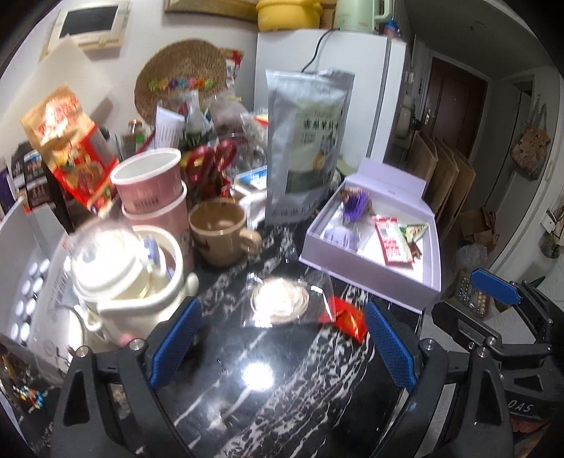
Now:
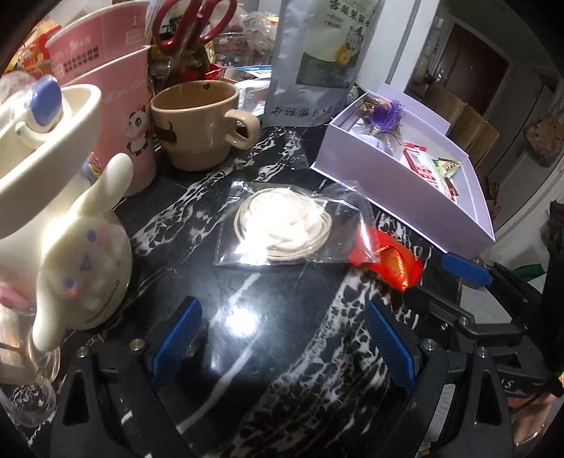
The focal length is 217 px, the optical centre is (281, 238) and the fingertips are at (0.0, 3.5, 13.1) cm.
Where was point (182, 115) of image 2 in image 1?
[213, 237]
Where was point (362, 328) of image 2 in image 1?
[331, 360]
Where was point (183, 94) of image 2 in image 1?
[208, 211]
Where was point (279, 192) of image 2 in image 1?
[276, 281]
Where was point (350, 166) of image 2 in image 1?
[324, 258]
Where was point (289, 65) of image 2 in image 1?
[279, 181]
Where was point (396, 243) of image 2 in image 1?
[352, 308]
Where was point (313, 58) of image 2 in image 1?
[296, 172]
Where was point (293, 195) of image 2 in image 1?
[285, 283]
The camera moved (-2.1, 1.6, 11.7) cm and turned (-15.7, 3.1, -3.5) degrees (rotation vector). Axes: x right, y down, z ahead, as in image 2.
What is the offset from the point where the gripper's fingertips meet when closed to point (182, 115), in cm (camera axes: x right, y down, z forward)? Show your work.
In image 1: (213, 237)
Lens distortion: too large to triangulate
Estimated depth ~ 13.6 cm
Right of the camera ~ -7.7 cm
Down from the camera ~ -9.5 cm
From the fingertips = (right, down, depth) - fingertips = (-7.7, -9.5, 13.6) - (0.0, 3.5, 13.1) = (-7.7, -13.0, 0.5) cm
If I closed now, would that point be between the fingertips? no
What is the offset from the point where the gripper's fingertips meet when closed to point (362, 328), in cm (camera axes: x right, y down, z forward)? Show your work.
In image 1: (331, 360)
Lens distortion: significant, but it mostly cancels in the depth
With the camera's turn undone = (331, 360) rotated by (15.7, -3.1, 3.5) degrees = (309, 292)
Disparity in x = 309 - 362 = -53 px
Pixels from centre = 309 - 281 = 28 px
Depth = (focal length * move right - pixels from centre * move ahead) / disparity = (217 * (-2.1) - 28 * 11.7) / (-53) = (-455.7 - 327.6) / (-53) = -783.3 / (-53) = 14.8 cm
Right of the camera ~ 6.3 cm
Down from the camera ~ 6.9 cm
From the fingertips = (right, down, depth) - fingertips = (6.3, 6.9, 14.8) - (0.0, 3.5, 13.1) = (6.3, 3.4, 1.7) cm
If I closed now, would that point be between the fingertips? no
